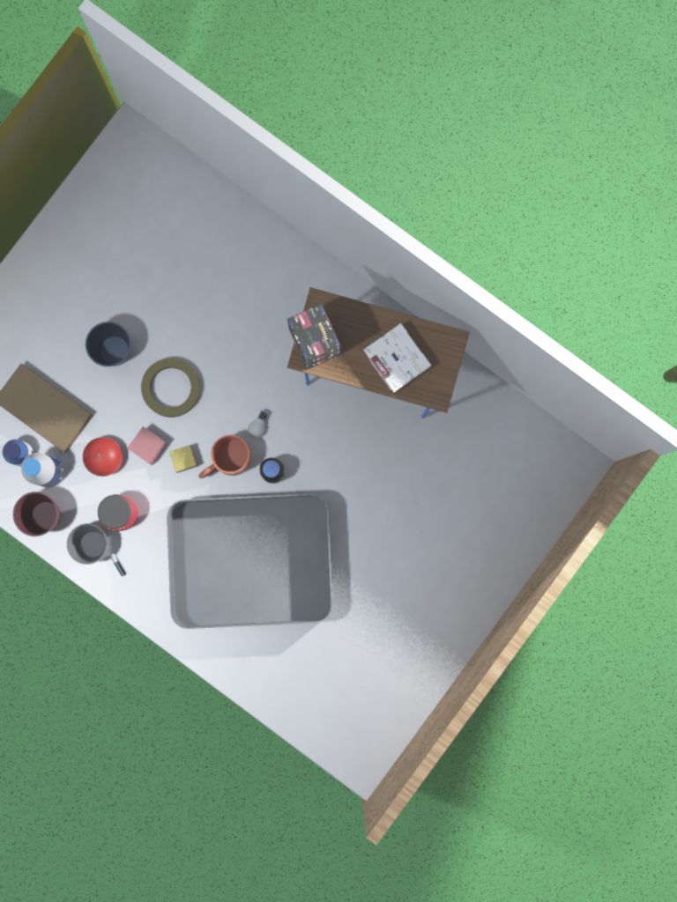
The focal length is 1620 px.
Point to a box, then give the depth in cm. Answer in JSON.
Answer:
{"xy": [43, 408], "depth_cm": 298.3}

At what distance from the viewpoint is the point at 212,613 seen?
117.81 inches

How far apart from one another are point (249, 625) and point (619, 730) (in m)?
1.09

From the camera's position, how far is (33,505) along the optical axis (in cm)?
298.4

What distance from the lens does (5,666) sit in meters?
3.62

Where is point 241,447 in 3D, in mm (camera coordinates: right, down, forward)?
(-179, -6, 3012)

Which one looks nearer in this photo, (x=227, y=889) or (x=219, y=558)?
(x=219, y=558)

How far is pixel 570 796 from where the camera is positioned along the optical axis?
3.60 m

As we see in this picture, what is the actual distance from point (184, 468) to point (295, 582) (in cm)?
29.5

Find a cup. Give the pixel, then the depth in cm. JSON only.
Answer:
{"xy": [86, 543], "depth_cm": 299.9}

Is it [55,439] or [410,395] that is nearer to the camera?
[410,395]

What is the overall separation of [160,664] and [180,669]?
0.04m

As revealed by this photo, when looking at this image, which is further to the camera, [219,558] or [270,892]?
[270,892]

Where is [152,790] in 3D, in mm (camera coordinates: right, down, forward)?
(-412, 754, 3597)

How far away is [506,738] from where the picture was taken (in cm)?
360.7

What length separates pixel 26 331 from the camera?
9.941 feet

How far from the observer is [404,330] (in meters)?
2.69

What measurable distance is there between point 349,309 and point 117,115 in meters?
0.68

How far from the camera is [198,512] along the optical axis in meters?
3.00
